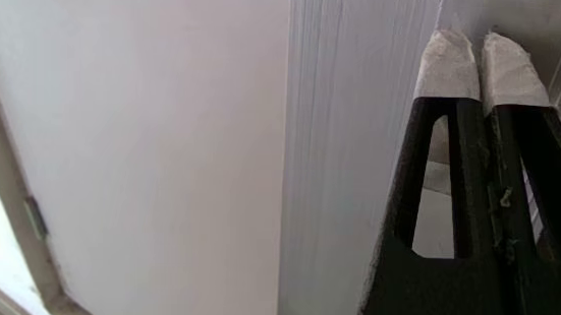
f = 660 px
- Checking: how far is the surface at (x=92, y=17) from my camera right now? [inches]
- approx. 25 in
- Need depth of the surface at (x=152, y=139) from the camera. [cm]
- approx. 72 cm
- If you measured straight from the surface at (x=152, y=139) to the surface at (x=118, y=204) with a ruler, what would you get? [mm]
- approx. 201 mm
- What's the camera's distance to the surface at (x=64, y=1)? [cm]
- approx. 65 cm
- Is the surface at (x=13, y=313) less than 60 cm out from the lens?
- no
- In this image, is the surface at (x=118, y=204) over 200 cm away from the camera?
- no
